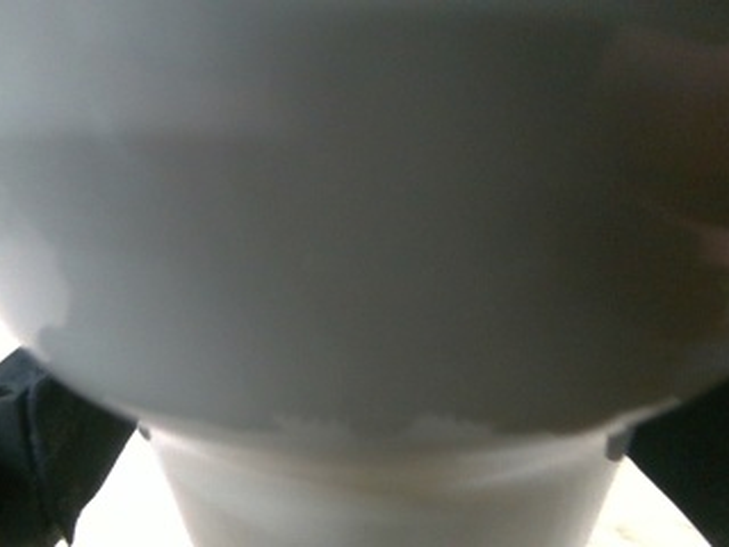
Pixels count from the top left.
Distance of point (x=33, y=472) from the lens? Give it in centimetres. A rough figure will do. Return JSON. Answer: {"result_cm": 6}
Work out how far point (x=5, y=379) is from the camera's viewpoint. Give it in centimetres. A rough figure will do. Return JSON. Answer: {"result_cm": 6}
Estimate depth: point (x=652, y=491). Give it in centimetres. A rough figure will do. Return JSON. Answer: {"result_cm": 20}
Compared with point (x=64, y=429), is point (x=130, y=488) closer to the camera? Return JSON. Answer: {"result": false}
